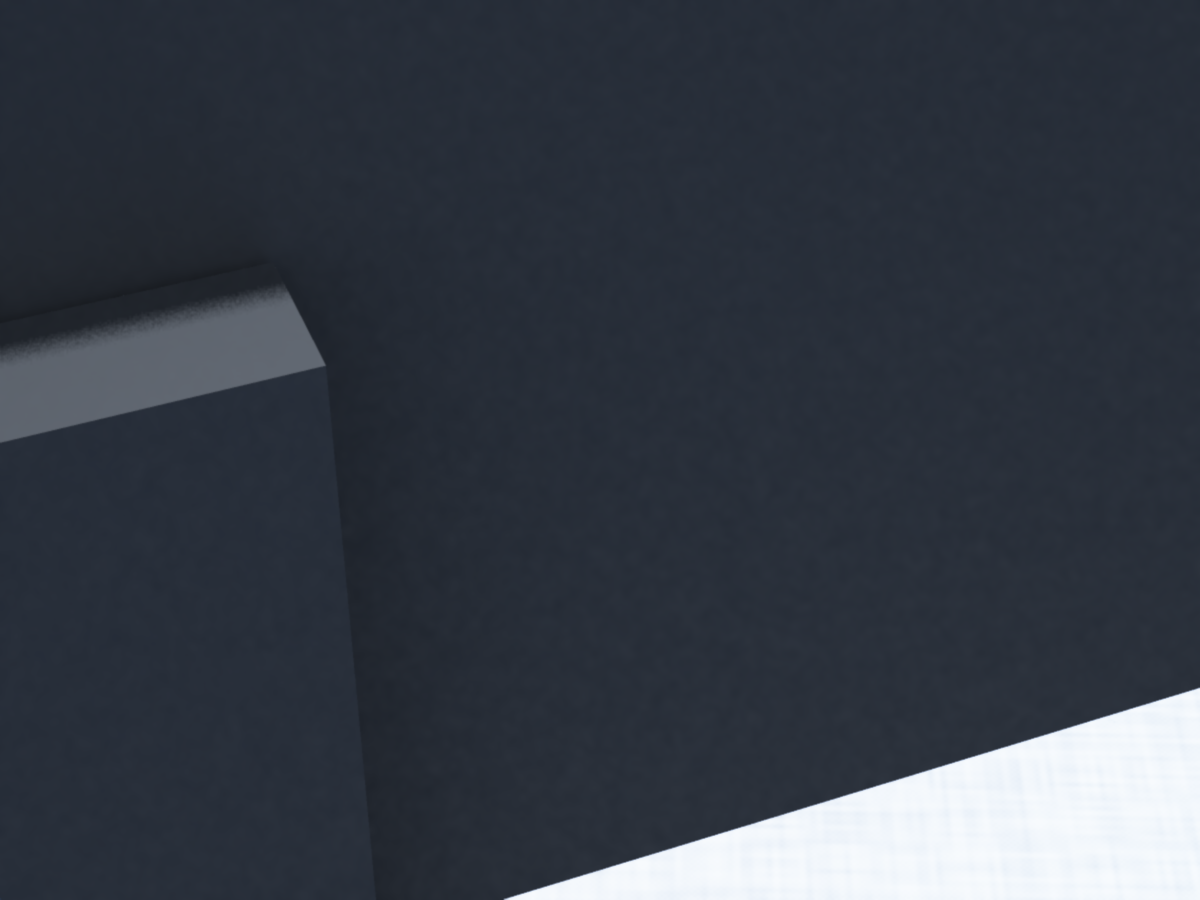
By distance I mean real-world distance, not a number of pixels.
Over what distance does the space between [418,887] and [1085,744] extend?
273 mm

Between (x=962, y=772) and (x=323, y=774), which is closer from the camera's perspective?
(x=323, y=774)

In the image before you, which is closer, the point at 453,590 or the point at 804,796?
the point at 453,590

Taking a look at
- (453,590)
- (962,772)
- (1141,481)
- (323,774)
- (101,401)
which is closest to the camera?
(101,401)

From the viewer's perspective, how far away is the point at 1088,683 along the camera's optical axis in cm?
47.8

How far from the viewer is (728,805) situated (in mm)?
460

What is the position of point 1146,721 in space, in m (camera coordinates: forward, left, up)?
(0.671, -0.143, -0.071)

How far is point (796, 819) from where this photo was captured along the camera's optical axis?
0.645 m

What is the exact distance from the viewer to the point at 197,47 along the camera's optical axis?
12.89 inches

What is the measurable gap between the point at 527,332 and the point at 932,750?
0.140 meters

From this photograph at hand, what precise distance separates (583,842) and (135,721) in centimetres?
11.7

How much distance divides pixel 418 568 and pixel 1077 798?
0.303 metres

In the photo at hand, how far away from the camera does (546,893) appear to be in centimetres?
62.7

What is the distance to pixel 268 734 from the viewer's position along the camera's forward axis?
368 mm

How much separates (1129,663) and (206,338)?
214 mm

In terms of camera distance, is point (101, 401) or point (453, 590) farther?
point (453, 590)

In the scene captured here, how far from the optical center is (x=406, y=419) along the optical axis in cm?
37.7

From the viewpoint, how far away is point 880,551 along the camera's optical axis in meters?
0.434

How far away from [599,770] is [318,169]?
139mm

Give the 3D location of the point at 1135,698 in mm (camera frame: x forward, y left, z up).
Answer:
(486, -102, -47)

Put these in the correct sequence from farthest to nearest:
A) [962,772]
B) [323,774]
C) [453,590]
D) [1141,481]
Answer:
[962,772], [1141,481], [453,590], [323,774]

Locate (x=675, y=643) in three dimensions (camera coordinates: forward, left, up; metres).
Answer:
(0.429, -0.013, -0.032)

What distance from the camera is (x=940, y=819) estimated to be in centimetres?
64.5
